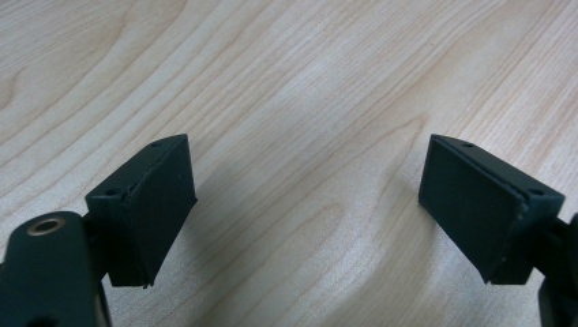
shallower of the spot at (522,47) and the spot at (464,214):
The spot at (464,214).
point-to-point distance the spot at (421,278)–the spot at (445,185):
3.1 cm.
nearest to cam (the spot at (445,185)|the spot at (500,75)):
The spot at (445,185).
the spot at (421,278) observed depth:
9.1 cm.
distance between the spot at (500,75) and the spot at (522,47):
2.2 cm.
